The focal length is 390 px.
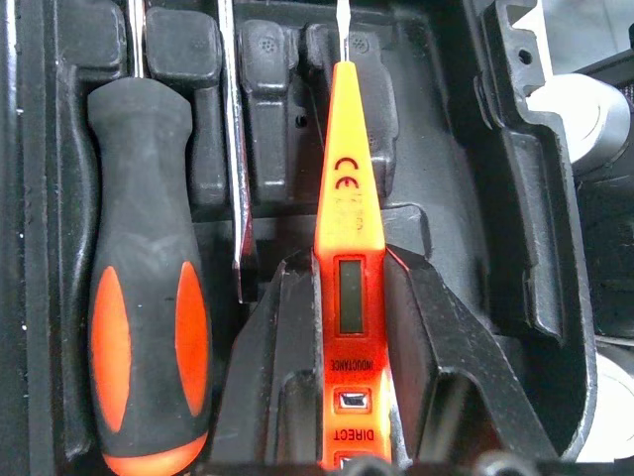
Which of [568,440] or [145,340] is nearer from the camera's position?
[145,340]

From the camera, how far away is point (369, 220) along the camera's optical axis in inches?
3.49

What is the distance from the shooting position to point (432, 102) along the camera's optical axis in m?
0.135

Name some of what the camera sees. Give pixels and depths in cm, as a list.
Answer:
- orange tester [343, 289]: 8.7 cm

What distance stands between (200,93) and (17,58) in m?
0.039

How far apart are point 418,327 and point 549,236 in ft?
0.247

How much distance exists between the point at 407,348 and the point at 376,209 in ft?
0.108

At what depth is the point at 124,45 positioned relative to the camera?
0.317 feet

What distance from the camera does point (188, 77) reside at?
9.9 centimetres

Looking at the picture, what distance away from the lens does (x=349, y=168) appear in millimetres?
92

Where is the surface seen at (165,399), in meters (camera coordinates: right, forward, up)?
(-0.031, 0.081, -0.033)

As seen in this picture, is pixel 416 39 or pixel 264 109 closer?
pixel 264 109

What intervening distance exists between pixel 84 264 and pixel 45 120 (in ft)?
0.106

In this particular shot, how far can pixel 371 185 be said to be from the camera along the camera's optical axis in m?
0.091

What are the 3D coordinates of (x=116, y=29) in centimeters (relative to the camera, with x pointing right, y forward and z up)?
(-4.9, 9.7, 5.2)

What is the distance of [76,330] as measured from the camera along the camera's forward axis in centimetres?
8.3

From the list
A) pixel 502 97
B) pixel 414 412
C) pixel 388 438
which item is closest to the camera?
pixel 414 412

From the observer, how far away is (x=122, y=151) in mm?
90
